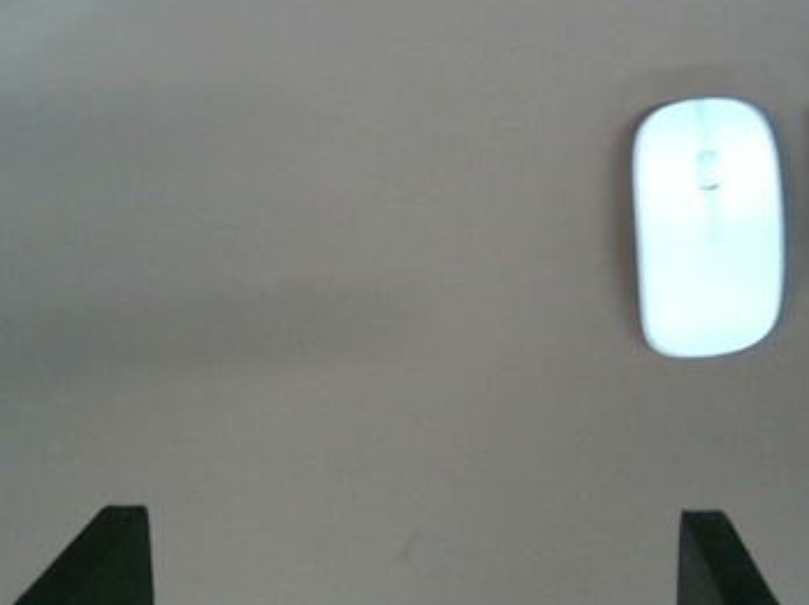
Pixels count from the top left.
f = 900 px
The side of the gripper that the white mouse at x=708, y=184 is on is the right.
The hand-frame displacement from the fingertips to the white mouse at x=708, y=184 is 10.4 cm right, 5.9 cm up and 20.0 cm forward.
